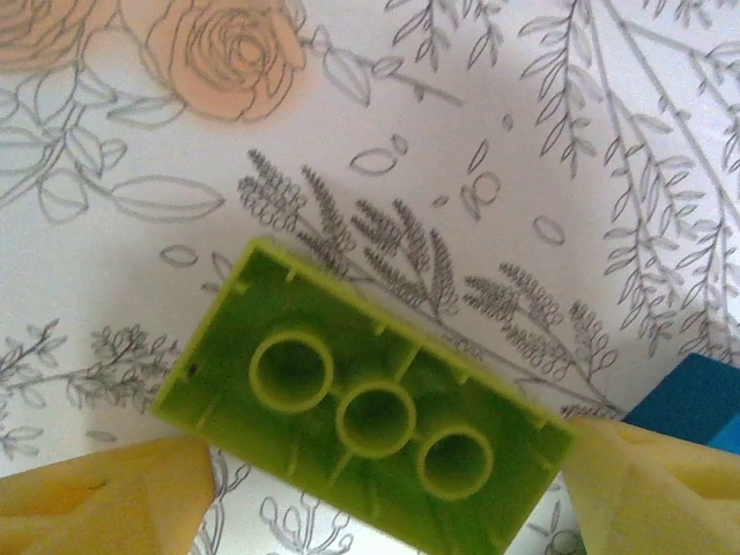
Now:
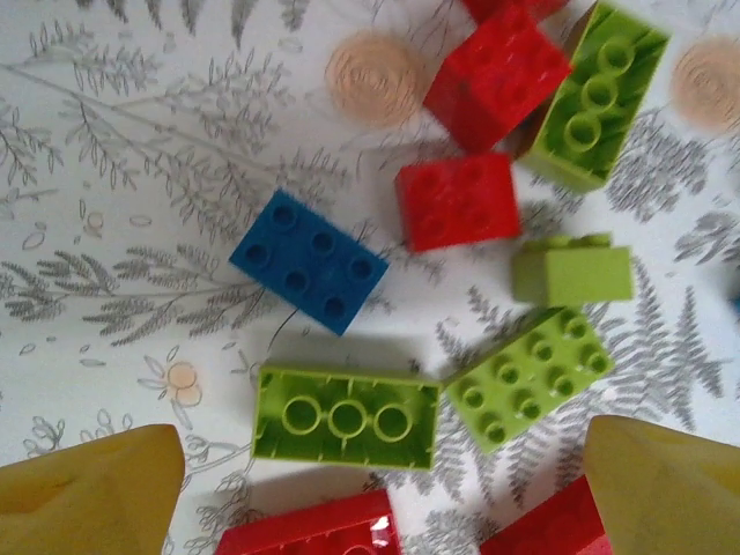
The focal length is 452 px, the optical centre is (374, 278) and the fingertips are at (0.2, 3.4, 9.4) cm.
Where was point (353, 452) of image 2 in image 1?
out of view
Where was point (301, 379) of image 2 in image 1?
out of view
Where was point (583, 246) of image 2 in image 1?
out of view
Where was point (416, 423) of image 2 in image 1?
out of view
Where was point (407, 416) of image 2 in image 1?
out of view
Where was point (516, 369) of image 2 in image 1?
out of view
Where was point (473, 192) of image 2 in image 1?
out of view
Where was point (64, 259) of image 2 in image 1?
[402, 221]
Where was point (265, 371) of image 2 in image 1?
out of view
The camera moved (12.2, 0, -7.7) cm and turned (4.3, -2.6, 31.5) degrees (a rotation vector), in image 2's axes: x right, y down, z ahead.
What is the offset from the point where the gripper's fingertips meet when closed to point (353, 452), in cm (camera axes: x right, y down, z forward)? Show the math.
In image 1: out of view, so can't triangulate
Depth ≈ 16.1 cm
Right of the camera = (x − centre x) × depth / focal length = (353 − 374) × 16.1 / 452 = -0.7 cm
Down from the camera = (y − centre y) × depth / focal length = (452 − 278) × 16.1 / 452 = 6.2 cm
Offset = (right, down, depth) − fingertips = (-0.7, 6.2, 16.1) − (0.2, 3.4, 9.4) = (-0.9, 2.8, 6.7) cm
Would the fingertips close on that exact spot? no
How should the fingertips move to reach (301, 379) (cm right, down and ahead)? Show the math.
In image 1: out of view, so can't triangulate
Depth ≈ 16.2 cm
Right of the camera = (x − centre x) × depth / focal length = (301 − 374) × 16.2 / 452 = -2.6 cm
Down from the camera = (y − centre y) × depth / focal length = (379 − 278) × 16.2 / 452 = 3.6 cm
Offset = (right, down, depth) − fingertips = (-2.6, 3.6, 16.2) − (0.2, 3.4, 9.4) = (-2.8, 0.2, 6.8) cm
Would the fingertips close on that exact spot? no
